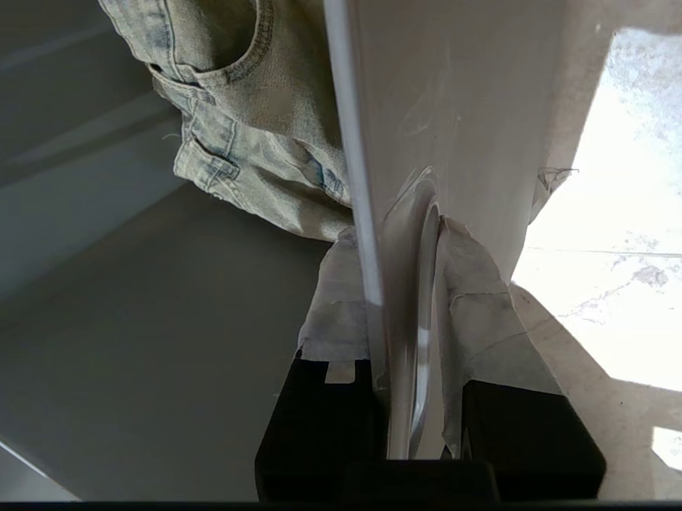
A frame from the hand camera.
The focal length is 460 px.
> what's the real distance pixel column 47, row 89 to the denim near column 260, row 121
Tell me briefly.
Straight line: 7 in.
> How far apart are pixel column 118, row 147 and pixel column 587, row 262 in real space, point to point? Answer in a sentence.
They're about 16 in apart.
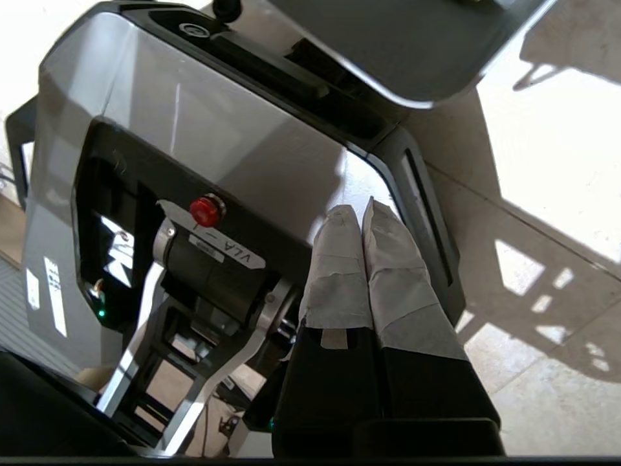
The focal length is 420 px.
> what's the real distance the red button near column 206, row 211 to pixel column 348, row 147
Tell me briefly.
Straight line: 6 in.
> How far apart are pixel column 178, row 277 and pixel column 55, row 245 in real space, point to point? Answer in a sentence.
They're about 6 in apart.
